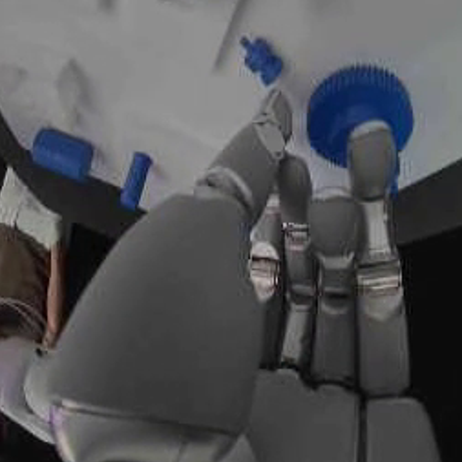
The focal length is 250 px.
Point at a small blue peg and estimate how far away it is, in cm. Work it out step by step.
Location: (260, 59)
Edge pixels: (241, 39), (278, 75)
Size in pixels = sqrt((278 - 241)^2 + (75 - 39)^2) = 52 px
Actual size: about 2.2 cm
Distance = focal length * actual size / size in pixels = 250 * 2.2 / 52 = 10.6 cm
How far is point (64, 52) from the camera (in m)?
0.130
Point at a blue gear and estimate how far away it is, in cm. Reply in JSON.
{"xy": [360, 112], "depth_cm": 10.7}
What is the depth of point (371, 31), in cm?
8.7
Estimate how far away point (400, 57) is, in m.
0.091
